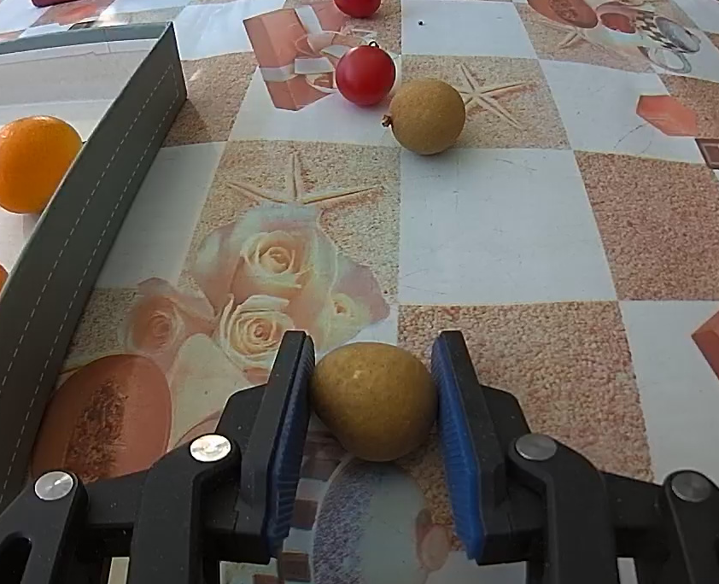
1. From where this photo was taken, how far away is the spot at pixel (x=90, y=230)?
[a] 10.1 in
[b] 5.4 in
b
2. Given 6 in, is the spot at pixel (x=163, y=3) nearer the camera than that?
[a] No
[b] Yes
a
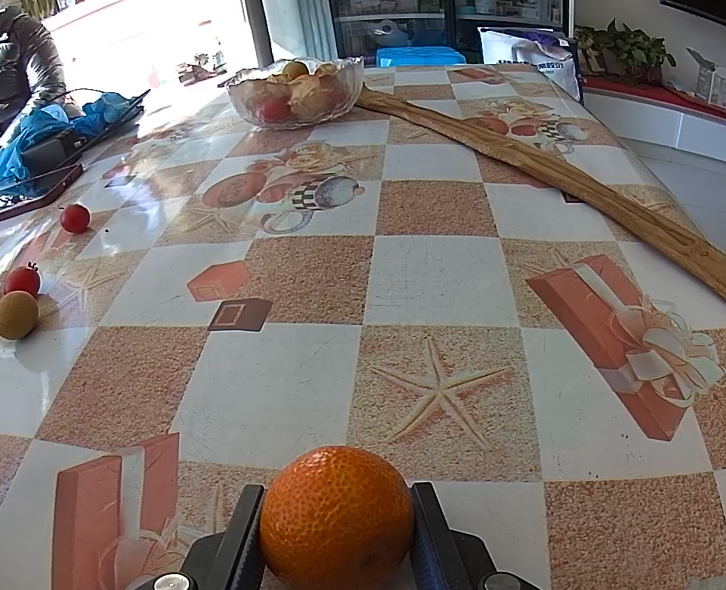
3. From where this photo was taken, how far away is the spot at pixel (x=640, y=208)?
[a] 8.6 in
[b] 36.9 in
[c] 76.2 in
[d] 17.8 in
a
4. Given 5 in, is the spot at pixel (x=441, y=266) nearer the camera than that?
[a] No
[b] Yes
a
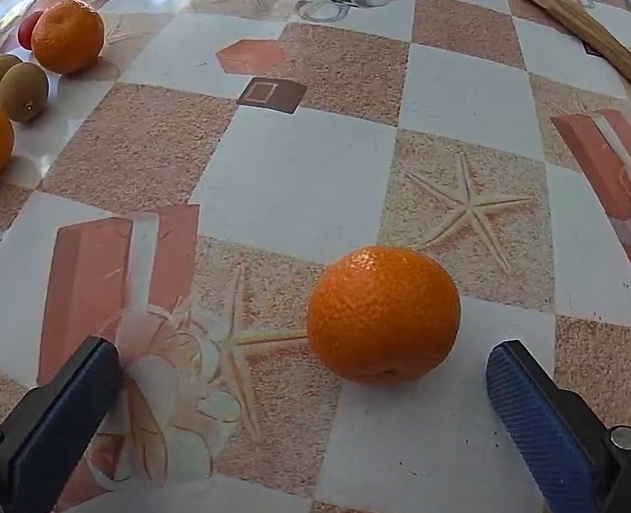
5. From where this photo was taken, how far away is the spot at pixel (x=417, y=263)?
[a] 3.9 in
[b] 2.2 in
a
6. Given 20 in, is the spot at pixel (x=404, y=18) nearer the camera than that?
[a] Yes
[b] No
a
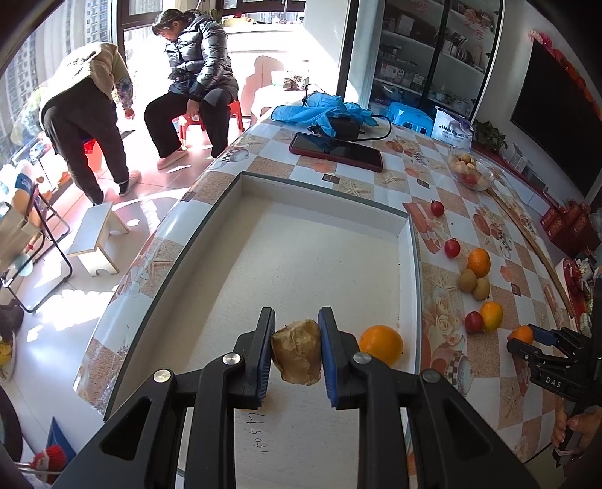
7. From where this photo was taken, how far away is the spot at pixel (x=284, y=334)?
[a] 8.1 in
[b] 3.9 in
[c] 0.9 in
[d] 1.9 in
b
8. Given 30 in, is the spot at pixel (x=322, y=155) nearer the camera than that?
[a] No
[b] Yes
b
